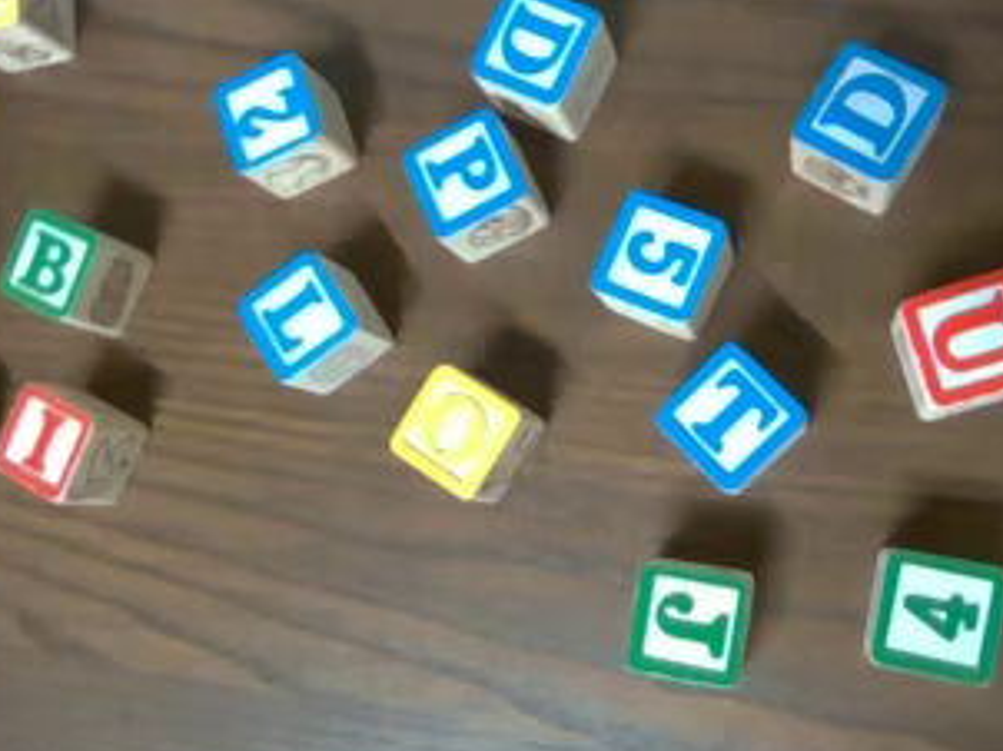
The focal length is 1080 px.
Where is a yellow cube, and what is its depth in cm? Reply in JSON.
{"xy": [466, 433], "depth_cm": 30.7}
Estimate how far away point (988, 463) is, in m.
0.30
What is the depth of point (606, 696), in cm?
32.4
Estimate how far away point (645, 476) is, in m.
0.32
